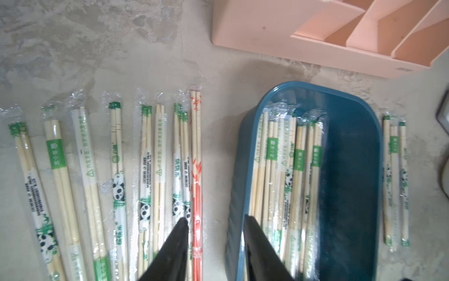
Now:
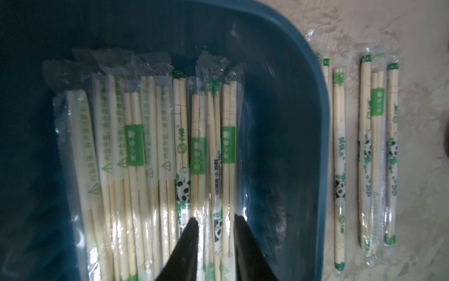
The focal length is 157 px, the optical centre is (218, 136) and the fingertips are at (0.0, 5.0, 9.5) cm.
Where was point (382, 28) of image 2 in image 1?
[395, 101]
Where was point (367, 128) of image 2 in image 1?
[388, 160]
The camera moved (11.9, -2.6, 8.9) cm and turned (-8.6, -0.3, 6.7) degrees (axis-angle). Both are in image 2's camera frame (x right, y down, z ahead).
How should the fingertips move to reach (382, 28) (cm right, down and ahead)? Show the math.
Same point in image 1: (395, 101)
Lens distortion: small, but non-square pixels can throw off triangulation
Depth by eye ≈ 14.7 cm
Right of the camera ≈ 15.4 cm
Down from the camera ≈ -9.5 cm
From the fingertips = (right, down, depth) − fingertips = (15.4, -9.5, 14.7) − (0.0, 5.0, 9.5) = (15.4, -14.5, 5.2) cm
If I closed now, would that point be between the fingertips? no
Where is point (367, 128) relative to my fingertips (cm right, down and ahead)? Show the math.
Same point in image 1: (388, 160)
Lens distortion: small
With the camera's turn undone = (388, 160) rotated by (8.6, 0.3, -6.7) degrees = (390, 116)
Shift in x = 390 − 367 = 23 px
Pixels from centre = 390 − 218 = 172 px
Depth = (focal length × move right − pixels from centre × move ahead) / shift = (157 × 11.9 − 172 × 8.9) / 23 = (1868.3 − 1530.8) / 23 = 337.5 / 23 = 14.7 cm
Right of the camera = (x − centre x) × depth / focal length = (367 − 218) × 14.7 / 157 = 14.0 cm
Down from the camera = (y − centre y) × depth / focal length = (128 − 136) × 14.7 / 157 = -0.7 cm
From the fingertips = (right, down, depth) − fingertips = (14.0, -0.7, 14.7) − (0.0, 5.0, 9.5) = (14.0, -5.7, 5.2) cm
If I closed now, would that point be between the fingertips? no
